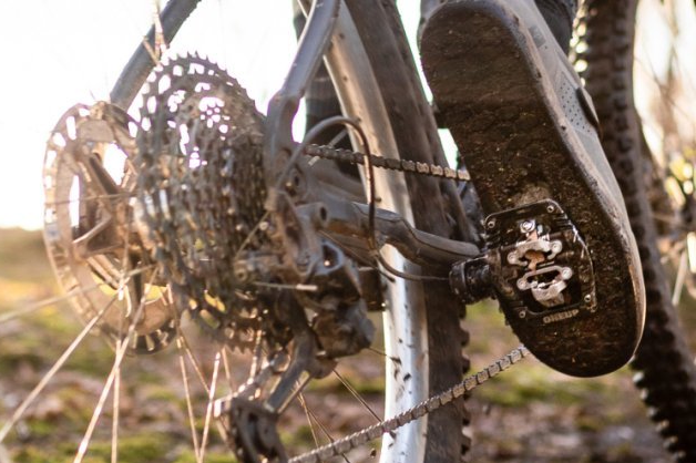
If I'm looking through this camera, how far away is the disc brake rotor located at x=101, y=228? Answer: 128.1 centimeters
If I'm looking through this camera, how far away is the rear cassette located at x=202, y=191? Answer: 119.1 centimeters
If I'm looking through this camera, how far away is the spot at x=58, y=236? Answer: 128.0 centimeters
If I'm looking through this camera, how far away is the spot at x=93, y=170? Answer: 127.5 centimeters
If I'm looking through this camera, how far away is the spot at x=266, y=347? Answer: 124.1 centimeters
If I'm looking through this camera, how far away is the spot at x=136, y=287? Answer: 129.4 centimeters
